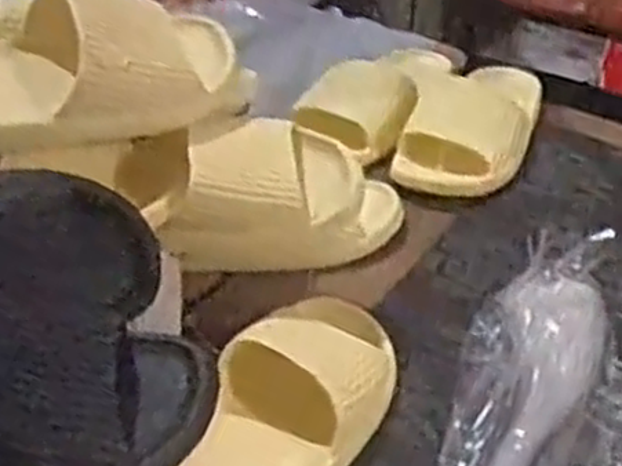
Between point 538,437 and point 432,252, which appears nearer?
point 538,437

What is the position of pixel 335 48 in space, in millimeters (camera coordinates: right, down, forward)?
(28, -207, 1187)

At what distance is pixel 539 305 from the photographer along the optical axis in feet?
2.426

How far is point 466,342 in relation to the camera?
760 mm

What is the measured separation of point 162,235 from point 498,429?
0.842ft

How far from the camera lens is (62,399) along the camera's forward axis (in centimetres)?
63.6

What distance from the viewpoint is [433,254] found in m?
0.861

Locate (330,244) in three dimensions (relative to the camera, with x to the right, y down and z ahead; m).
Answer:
(0.015, 0.009, 0.824)

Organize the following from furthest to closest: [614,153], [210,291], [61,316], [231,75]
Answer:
[614,153], [210,291], [231,75], [61,316]

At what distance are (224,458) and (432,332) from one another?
0.219 meters

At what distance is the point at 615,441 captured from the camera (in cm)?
68.0

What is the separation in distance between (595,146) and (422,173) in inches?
7.48

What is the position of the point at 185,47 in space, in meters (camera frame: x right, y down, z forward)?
(-0.084, -0.124, 0.706)

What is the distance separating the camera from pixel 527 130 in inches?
37.86

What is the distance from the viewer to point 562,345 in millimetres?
729

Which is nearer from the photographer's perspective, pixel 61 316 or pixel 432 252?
pixel 61 316

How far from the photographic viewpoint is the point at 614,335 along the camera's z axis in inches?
29.56

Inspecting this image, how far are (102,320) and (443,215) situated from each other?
1.155 feet

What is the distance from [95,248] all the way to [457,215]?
0.352m

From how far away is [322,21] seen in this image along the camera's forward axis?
3.868 feet

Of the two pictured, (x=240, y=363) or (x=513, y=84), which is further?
(x=513, y=84)

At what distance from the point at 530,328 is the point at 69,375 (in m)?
0.319

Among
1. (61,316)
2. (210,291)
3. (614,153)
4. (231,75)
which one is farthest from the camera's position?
(614,153)
